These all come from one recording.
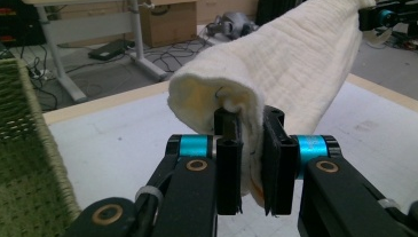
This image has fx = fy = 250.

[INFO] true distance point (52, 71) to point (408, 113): 210 cm.
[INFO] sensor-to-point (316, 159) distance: 7 cm.
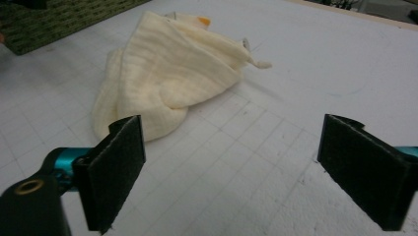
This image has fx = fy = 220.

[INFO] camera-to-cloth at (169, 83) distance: 19 cm.
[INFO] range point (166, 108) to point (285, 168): 11 cm.
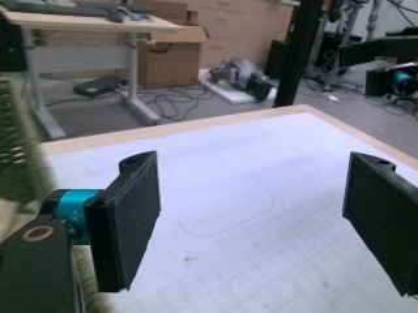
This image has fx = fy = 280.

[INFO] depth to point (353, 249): 33 cm.
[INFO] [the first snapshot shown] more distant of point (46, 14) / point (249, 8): Point (249, 8).
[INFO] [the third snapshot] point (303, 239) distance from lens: 34 cm.
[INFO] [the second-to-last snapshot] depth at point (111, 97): 21 cm.
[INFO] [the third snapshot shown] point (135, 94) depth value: 204 cm.
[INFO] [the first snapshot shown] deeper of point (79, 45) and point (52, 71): Point (79, 45).
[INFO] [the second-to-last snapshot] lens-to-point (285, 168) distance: 17 cm.
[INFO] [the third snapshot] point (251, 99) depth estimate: 250 cm.
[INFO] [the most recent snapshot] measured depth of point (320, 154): 53 cm.
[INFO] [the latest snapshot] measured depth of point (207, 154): 48 cm.
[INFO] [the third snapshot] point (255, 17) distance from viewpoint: 305 cm.
